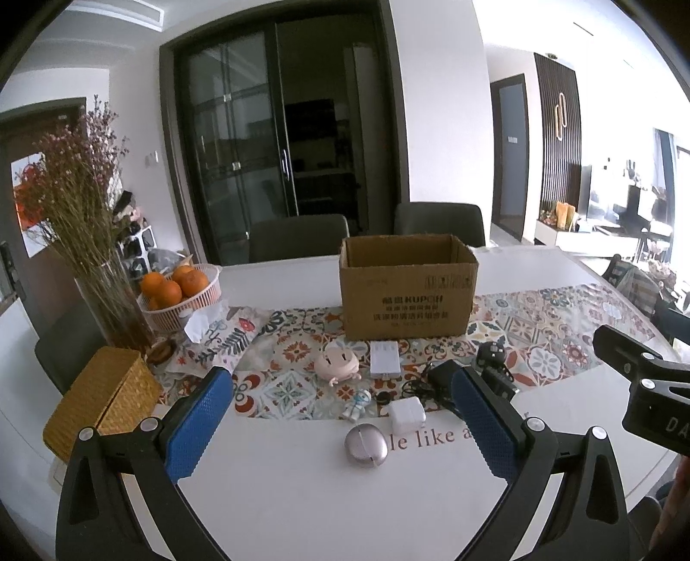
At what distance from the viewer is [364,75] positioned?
4.292 feet

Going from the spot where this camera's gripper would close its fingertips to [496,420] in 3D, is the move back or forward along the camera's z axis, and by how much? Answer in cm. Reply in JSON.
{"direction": "back", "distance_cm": 6.1}

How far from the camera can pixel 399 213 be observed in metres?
0.987

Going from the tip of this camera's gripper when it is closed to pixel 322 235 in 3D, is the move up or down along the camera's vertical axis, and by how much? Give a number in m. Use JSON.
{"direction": "up", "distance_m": 0.230}

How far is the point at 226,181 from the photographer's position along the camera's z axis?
1.598 m

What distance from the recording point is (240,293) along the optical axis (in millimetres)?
699

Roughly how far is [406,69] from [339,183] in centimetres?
93.0

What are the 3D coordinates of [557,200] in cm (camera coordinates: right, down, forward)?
(241.4, -104.4, 210.5)

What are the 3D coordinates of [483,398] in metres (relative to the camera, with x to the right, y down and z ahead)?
(0.051, 0.038, 0.081)

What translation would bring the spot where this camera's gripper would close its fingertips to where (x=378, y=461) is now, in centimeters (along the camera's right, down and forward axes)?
(4.4, 16.7, 14.0)

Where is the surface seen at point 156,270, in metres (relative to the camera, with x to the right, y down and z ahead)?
(-1.357, -0.170, 1.594)

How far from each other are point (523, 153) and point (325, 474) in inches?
153.45

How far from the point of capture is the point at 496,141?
286.9 centimetres

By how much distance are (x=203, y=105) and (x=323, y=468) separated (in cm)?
202.5

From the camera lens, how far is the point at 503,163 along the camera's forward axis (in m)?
2.975

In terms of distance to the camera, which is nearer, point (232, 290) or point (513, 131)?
point (232, 290)

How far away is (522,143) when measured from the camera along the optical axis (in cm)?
248.9

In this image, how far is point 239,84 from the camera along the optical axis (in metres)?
1.236

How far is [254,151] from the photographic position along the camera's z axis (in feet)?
4.900

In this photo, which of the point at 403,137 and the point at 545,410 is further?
the point at 403,137

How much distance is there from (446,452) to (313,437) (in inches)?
7.19

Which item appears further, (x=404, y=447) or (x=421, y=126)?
(x=421, y=126)

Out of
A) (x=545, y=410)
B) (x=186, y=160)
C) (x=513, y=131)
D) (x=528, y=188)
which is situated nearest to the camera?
(x=545, y=410)

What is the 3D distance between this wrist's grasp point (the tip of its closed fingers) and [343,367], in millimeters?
273

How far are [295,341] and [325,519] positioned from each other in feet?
1.114

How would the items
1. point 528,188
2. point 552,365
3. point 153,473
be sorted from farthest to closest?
1. point 528,188
2. point 552,365
3. point 153,473

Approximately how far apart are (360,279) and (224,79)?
179.8 cm
